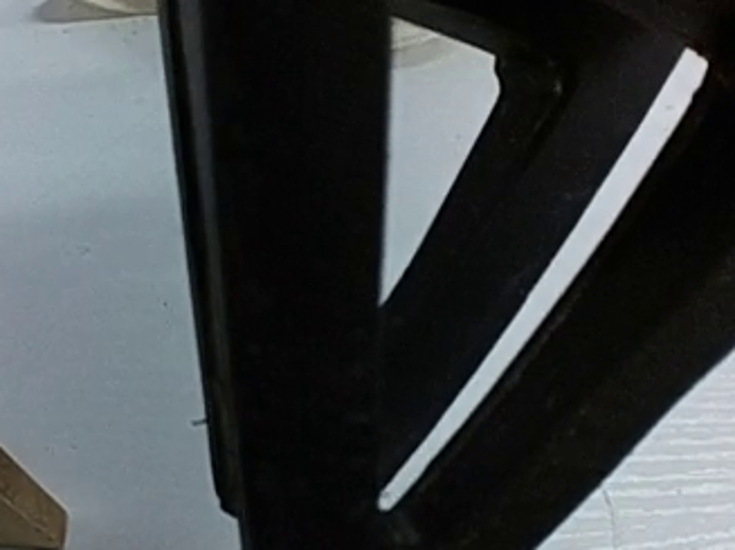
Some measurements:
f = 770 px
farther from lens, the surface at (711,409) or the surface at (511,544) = The surface at (711,409).
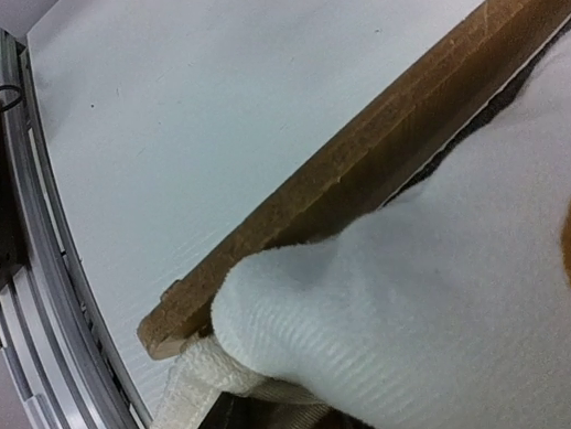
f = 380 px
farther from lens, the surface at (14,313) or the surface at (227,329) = The surface at (14,313).
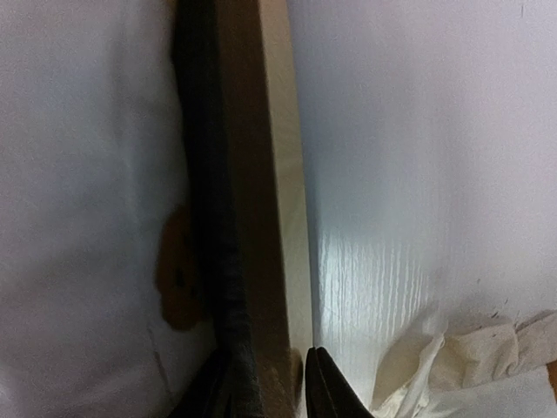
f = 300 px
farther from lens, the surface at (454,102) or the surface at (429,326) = The surface at (429,326).
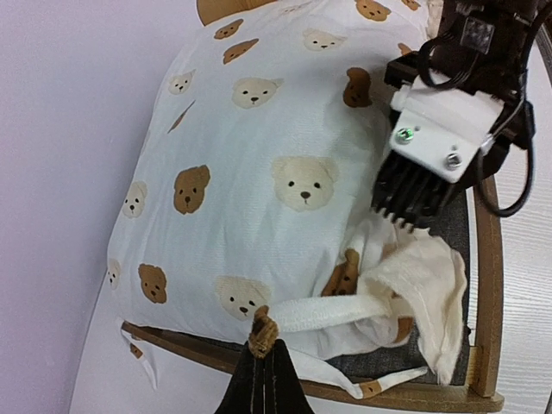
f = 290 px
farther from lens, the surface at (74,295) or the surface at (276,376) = The surface at (74,295).
